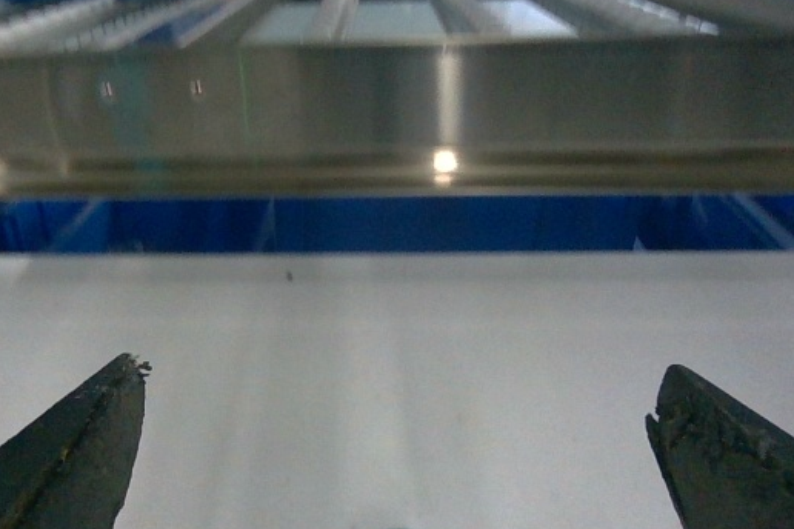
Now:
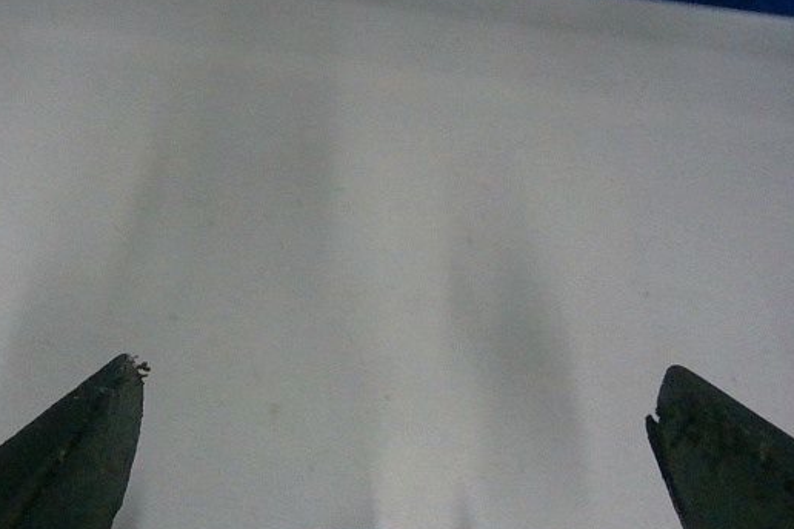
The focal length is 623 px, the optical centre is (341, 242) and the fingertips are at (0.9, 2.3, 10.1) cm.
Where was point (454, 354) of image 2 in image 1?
[449, 448]
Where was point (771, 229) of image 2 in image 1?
[640, 356]
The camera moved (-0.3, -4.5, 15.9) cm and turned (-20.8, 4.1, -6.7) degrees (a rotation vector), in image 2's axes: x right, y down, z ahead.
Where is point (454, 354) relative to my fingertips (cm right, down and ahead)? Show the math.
Same point in image 1: (449, 448)
Lens distortion: small
Corrected for the turn = (449, 448) rotated by (20.8, -4.1, 6.7) degrees = (388, 222)
Parallax in y = 222 − 354 = -132 px
Pixels from centre = 222 − 242 = -20 px
Depth = (focal length × move down − pixels from centre × move ahead) ÷ parallax = (623 × (-4.5) − (-20) × 15.9) ÷ (-132) = (-2803.5 − (-318)) ÷ (-132) = -2485.5 ÷ (-132) = 18.8 cm
Right of the camera = (x − centre x) × depth ÷ focal length = (454 − 341) × 18.8 ÷ 623 = 3.4 cm
Down from the camera = (y − centre y) × depth ÷ focal length = (354 − 242) × 18.8 ÷ 623 = 3.4 cm
Offset = (right, down, depth) − fingertips = (3.4, 3.4, 18.8) − (0.9, 2.3, 10.1) = (2.5, 1.1, 8.7) cm
If I closed now, would that point be between the fingertips? no
